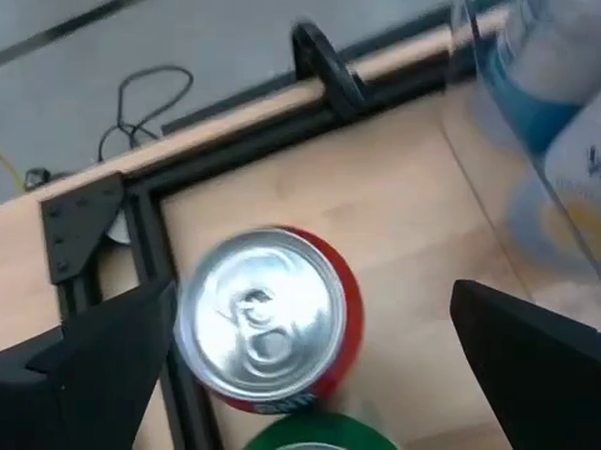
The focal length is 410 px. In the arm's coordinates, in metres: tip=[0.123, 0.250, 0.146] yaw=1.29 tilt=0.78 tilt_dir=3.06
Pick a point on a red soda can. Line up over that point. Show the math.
Red soda can: pixel (266, 316)
Spot straight below the gripper: (323, 313)
Gap right in the image ≈ -0.018 m
Gap up in the image ≈ -0.001 m
Image right, in the arm's axes = (cos(yaw), sin(yaw)) = (cos(1.29), sin(1.29)) = (0.277, 0.961)
Image up, in the arm's axes = (-sin(yaw), cos(yaw)) = (-0.961, 0.277)
Move = gap right × image right + gap up × image up = -0.018 × (0.277, 0.961) + (-0.001) × (-0.961, 0.277) = (-0.004, -0.018) m
Target = tip + move = (0.123, 0.250) + (-0.004, -0.018) = (0.119, 0.232) m
Length of the move = √((-0.004)² + (-0.018)²) = 0.018 m
Already lined up (within 0.02 m)? 0.018 < 0.02, so yes
